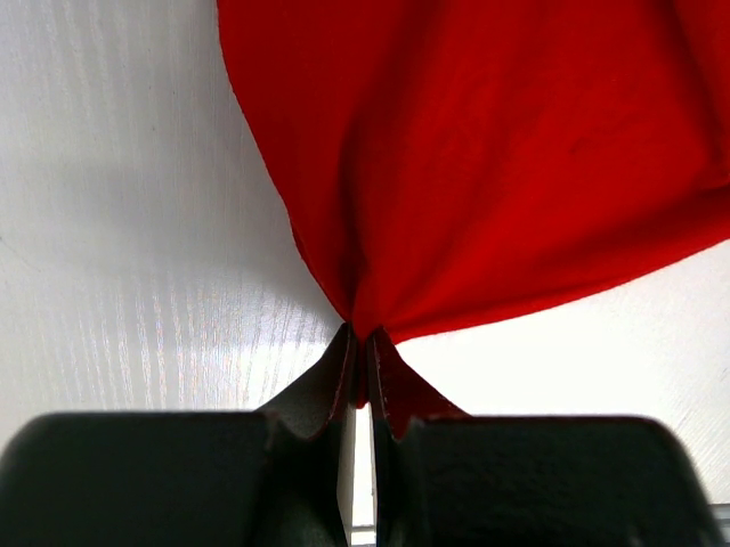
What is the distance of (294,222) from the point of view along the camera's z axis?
12.4 cm

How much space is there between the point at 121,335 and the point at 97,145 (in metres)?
0.058

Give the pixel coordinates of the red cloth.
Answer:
[479, 160]

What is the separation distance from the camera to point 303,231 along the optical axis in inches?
4.93

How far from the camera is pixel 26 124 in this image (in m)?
0.102

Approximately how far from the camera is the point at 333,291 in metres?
0.136

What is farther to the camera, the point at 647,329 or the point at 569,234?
the point at 647,329

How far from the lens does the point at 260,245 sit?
0.424 feet

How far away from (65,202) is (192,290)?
39mm

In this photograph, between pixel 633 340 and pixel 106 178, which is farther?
pixel 633 340

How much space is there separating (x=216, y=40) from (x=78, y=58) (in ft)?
0.098

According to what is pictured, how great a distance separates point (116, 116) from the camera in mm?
105

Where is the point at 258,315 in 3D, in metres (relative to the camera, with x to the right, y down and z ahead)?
(-0.034, 0.011, 0.141)

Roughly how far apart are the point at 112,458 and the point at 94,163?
3.95 inches

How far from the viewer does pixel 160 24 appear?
0.320ft

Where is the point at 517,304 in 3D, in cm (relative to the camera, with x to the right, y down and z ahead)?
(5.2, 0.8, 15.4)

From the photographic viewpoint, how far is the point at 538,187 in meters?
0.133

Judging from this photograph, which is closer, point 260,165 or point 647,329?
point 260,165
